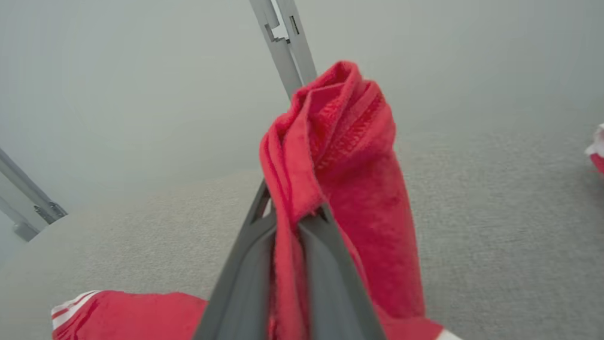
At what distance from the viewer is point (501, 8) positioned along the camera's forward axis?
1.625ft

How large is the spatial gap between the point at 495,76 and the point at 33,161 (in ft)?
4.228

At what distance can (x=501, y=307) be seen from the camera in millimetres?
186

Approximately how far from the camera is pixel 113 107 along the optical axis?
72.2cm

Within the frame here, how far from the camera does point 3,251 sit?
860 millimetres

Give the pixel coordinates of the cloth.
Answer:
[337,151]

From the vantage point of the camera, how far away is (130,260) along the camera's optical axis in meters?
0.337

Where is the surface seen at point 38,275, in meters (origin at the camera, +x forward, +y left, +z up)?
(0.388, 0.375, -0.151)

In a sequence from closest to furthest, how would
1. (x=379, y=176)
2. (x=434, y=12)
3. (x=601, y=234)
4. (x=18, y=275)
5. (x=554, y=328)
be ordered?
1. (x=379, y=176)
2. (x=554, y=328)
3. (x=601, y=234)
4. (x=18, y=275)
5. (x=434, y=12)

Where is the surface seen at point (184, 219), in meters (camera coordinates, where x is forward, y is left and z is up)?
(0.371, 0.150, -0.063)

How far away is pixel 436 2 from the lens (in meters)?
0.501

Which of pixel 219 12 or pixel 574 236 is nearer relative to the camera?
pixel 574 236

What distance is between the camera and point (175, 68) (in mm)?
638

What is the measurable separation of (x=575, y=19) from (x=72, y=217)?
946mm

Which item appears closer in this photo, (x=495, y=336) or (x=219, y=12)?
(x=495, y=336)

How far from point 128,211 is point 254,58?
383mm

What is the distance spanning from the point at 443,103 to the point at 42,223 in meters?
1.333

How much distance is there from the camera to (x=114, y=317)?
0.755 feet
